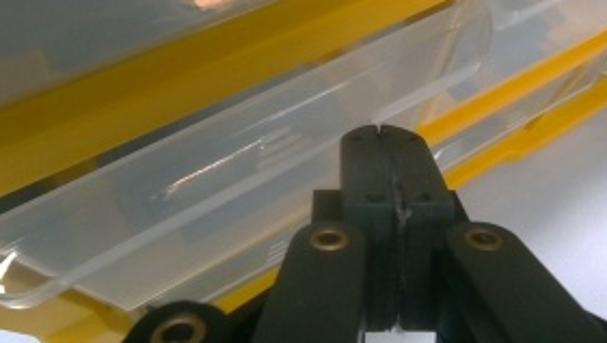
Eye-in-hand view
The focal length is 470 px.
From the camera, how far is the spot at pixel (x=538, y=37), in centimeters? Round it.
17 cm
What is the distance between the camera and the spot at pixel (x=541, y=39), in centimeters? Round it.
18 cm
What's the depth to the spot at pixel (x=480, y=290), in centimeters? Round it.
6 cm
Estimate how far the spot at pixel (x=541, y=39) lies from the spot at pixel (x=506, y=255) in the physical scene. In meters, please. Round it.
0.14 m
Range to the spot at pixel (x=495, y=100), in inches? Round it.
8 in
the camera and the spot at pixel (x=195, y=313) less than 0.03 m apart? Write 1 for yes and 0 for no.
0
